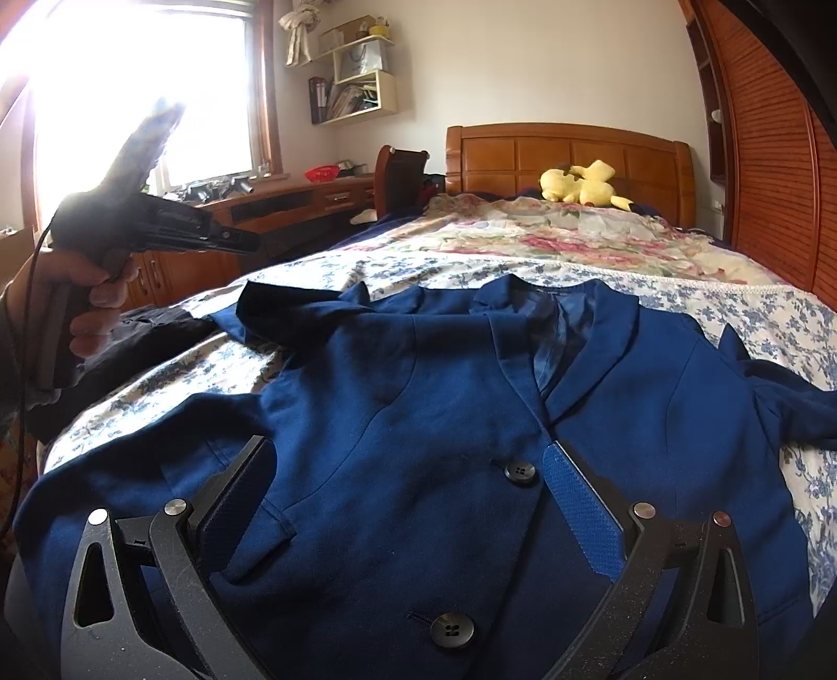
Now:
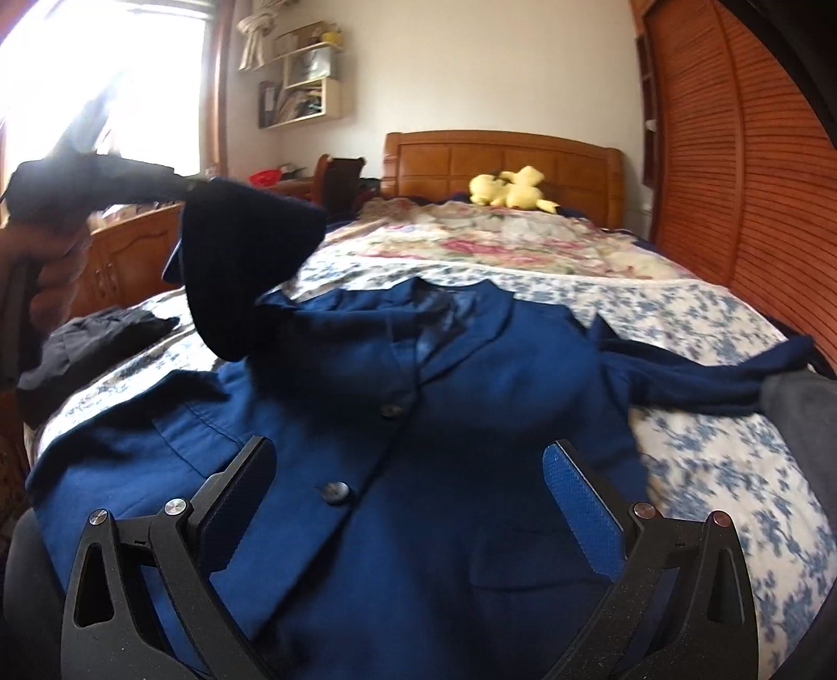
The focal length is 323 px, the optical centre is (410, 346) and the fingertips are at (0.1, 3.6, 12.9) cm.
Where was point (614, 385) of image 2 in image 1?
[766, 420]
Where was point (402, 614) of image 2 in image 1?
out of view
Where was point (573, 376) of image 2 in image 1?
[728, 409]
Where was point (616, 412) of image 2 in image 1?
[772, 456]
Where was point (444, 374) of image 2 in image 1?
[578, 407]
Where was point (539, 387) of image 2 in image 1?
[692, 424]
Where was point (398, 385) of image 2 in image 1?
[522, 426]
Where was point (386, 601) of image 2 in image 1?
out of view
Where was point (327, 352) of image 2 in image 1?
[411, 369]
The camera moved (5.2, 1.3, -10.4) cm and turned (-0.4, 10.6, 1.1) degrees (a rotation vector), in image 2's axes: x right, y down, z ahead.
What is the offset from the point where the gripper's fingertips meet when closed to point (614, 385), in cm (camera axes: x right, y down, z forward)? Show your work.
Same point in image 1: (766, 420)
Lens distortion: too large to triangulate
Estimated depth ≈ 28.5 cm
Right of the camera ≈ 21.3 cm
Down from the camera ≈ 4.1 cm
From the fingertips = (right, down, depth) − fingertips = (21.3, 4.1, 28.5) − (0.1, 3.6, 12.9) = (21.2, 0.5, 15.6) cm
Between the fingers? no
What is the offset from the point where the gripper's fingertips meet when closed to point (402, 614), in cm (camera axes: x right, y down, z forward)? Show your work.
Same point in image 1: out of view, so can't triangulate
Estimated depth ≈ 12.1 cm
Right of the camera ≈ -0.4 cm
Down from the camera ≈ 13.5 cm
From the fingertips = (right, down, depth) − fingertips = (-0.4, 13.5, 12.1) − (0.1, 3.6, 12.9) = (-0.5, 9.9, -0.8) cm
Between the fingers? no
